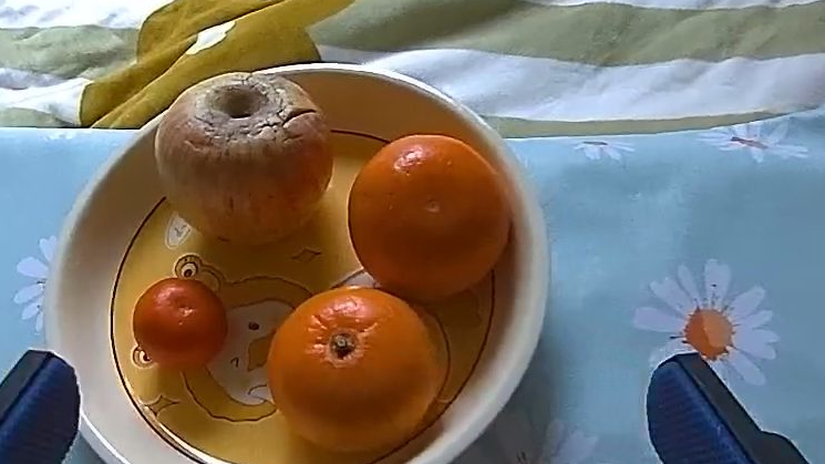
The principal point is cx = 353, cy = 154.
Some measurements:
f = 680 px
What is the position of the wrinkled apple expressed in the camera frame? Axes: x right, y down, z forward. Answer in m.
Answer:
(-0.042, 0.001, 0.246)
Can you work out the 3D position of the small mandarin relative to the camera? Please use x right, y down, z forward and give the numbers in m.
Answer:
(-0.066, 0.058, 0.243)
